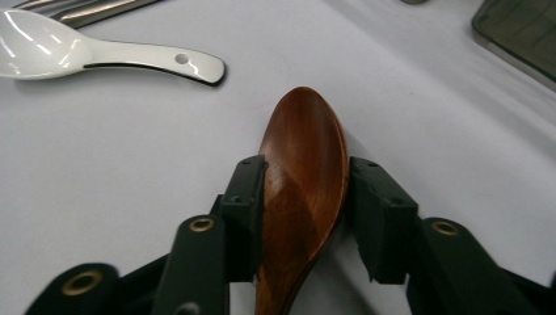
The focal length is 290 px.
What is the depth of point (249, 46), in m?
0.149
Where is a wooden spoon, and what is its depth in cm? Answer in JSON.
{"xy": [303, 171], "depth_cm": 9.2}
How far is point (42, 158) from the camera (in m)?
0.131
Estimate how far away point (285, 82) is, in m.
0.137
